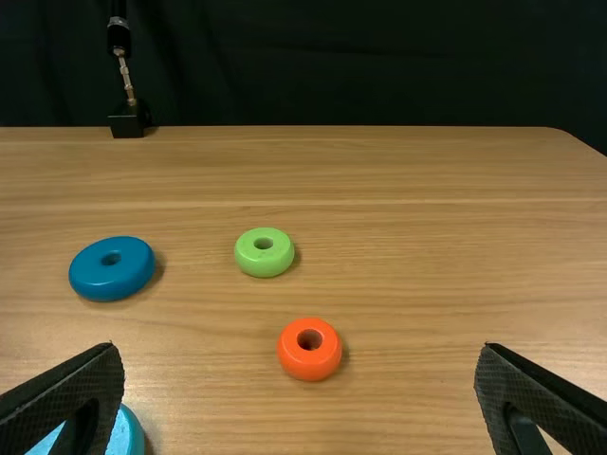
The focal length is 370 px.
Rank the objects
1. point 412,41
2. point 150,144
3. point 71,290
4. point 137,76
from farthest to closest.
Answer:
point 137,76
point 412,41
point 150,144
point 71,290

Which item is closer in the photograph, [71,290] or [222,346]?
[222,346]

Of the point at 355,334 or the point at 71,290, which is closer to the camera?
the point at 355,334

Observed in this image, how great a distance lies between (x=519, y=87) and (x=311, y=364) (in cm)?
67.0

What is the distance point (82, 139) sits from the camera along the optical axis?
54.9 cm

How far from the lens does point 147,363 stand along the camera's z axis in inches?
9.91

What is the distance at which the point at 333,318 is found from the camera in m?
0.29

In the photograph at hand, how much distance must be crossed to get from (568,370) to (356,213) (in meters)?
0.22

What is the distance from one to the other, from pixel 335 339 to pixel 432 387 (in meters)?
0.07

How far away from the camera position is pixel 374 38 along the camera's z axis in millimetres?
624

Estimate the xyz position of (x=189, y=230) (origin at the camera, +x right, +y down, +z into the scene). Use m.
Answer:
(-0.109, 0.002, 0.373)

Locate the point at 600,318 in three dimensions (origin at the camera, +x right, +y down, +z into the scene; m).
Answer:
(0.240, 0.070, 0.288)

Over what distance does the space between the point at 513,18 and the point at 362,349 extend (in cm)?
62.7

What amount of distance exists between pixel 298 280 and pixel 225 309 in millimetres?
67

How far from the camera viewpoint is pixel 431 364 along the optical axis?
253 mm

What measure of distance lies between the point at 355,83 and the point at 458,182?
310 millimetres

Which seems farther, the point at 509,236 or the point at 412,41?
the point at 412,41

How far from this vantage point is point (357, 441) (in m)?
0.21

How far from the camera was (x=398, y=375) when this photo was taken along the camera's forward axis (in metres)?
0.25

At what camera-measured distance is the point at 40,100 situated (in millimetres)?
699

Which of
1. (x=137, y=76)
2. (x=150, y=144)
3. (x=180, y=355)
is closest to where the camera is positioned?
(x=180, y=355)

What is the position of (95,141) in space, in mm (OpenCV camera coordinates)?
(-302, -131, 546)

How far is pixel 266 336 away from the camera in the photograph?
27.1 cm
